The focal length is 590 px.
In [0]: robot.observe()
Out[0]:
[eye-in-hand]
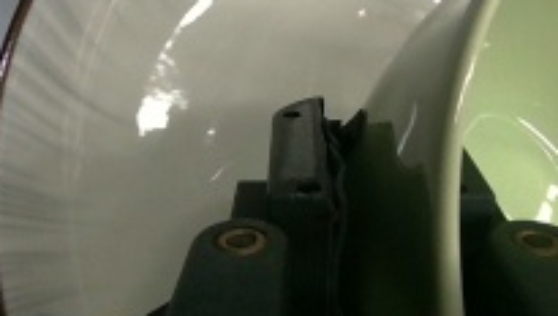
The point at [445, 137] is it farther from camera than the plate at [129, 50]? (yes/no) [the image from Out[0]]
No.
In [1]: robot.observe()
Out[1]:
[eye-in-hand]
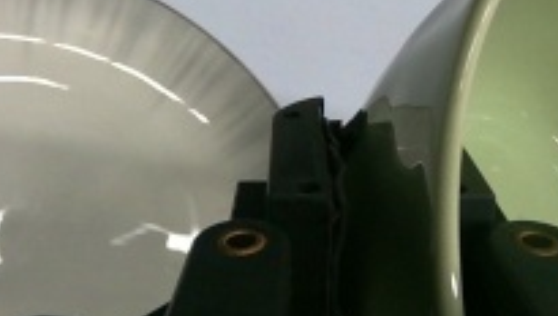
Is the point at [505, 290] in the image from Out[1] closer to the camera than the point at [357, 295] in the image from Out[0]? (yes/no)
Yes.
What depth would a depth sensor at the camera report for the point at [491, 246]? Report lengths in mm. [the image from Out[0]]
72 mm.
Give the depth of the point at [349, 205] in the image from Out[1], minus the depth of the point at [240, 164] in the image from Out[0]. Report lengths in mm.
-40 mm.
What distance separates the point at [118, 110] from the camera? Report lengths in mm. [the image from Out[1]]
206 mm.
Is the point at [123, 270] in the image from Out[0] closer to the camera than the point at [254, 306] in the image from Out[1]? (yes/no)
No.
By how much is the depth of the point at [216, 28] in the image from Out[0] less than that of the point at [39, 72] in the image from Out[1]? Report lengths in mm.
63 mm.
